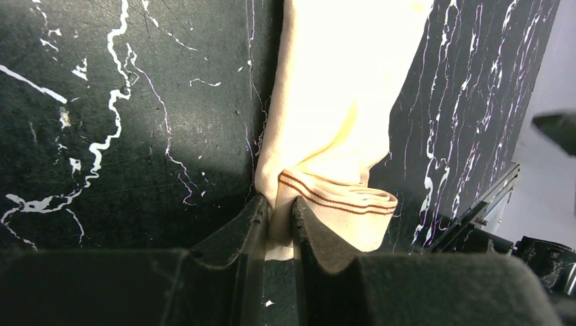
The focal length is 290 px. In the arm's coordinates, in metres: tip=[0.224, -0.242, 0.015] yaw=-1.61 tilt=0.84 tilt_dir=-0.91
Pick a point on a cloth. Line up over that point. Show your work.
Cloth: pixel (350, 41)
Where the gripper would land: (277, 200)
Error right in the image ≈ 0.048 m
Error up in the image ≈ 0.076 m
Image right, in the arm's axes = (cos(yaw), sin(yaw)) = (cos(-1.61), sin(-1.61)) = (-0.039, -0.999)
Image up, in the arm's axes = (-sin(yaw), cos(yaw)) = (0.999, -0.039)
Move = error right * image right + error up * image up = 0.048 * (-0.039, -0.999) + 0.076 * (0.999, -0.039) = (0.074, -0.051) m
Goal = tip + move = (0.224, -0.242) + (0.074, -0.051) = (0.298, -0.293) m
Length of the move = sqrt(0.074^2 + (-0.051)^2) = 0.090 m
Lined up before the move (within 0.02 m)? 0.090 >= 0.02, so no
